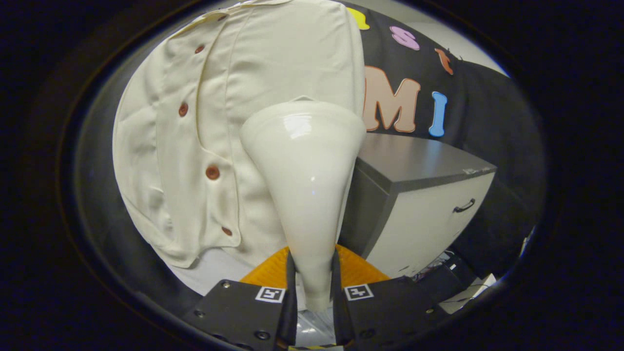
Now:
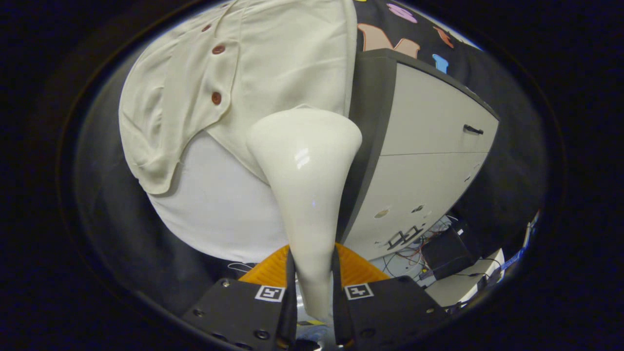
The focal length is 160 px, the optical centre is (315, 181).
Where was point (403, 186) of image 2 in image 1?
[392, 259]
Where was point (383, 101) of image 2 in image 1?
[378, 218]
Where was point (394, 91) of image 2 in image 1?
[390, 209]
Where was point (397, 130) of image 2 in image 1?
[387, 233]
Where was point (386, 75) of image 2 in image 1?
[386, 197]
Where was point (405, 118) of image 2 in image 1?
[397, 224]
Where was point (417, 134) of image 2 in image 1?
[406, 229]
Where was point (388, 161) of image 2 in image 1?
[378, 251]
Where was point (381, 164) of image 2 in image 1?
[371, 254]
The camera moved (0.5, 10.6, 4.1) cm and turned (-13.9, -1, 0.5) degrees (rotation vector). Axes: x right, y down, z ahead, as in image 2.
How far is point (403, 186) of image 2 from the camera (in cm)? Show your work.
Match in image 1: (392, 259)
Lens distortion: too large to triangulate
Depth: about 26.2 cm
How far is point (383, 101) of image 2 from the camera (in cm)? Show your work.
Match in image 1: (378, 218)
Lens distortion: too large to triangulate
Depth: about 14.1 cm
